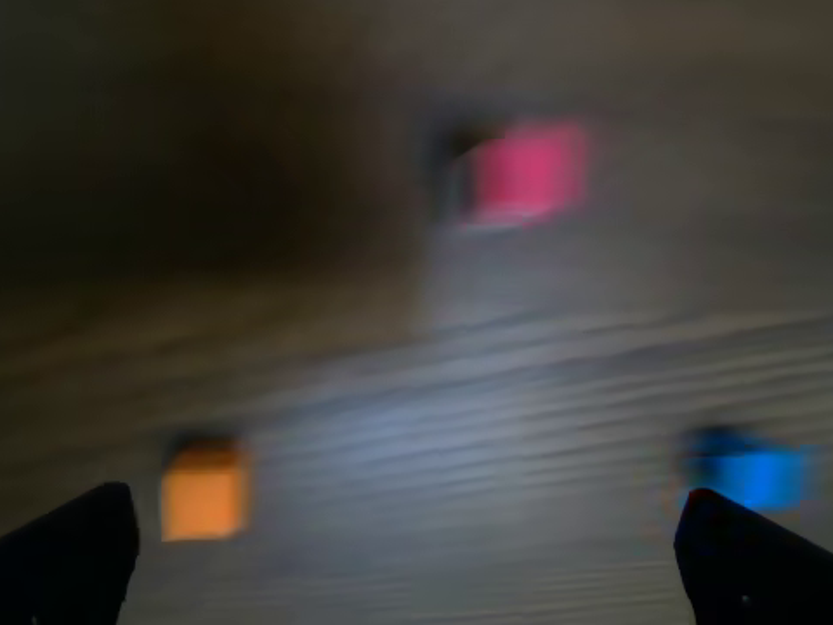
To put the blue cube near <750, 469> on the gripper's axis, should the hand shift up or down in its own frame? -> Down
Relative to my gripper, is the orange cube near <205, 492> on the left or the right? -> Left
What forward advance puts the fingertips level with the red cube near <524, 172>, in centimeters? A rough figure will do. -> 12 cm
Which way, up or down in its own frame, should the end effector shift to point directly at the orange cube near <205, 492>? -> Down
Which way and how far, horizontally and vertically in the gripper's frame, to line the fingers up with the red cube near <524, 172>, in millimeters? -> Right: 34 mm and up: 32 mm
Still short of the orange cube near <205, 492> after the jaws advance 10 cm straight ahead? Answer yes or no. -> No
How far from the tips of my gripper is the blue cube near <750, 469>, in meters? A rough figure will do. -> 0.22 m
